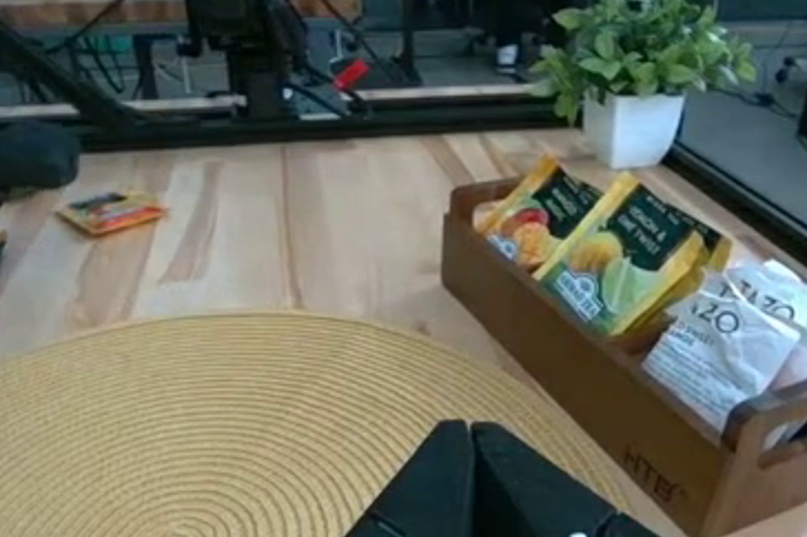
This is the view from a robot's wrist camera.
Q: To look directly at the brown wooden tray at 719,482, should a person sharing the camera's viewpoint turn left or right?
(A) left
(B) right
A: (B)
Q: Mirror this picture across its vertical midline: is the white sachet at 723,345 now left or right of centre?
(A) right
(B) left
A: (B)
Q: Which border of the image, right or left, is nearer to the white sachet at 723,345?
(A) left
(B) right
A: (B)
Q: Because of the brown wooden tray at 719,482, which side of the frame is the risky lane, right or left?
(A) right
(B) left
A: (A)
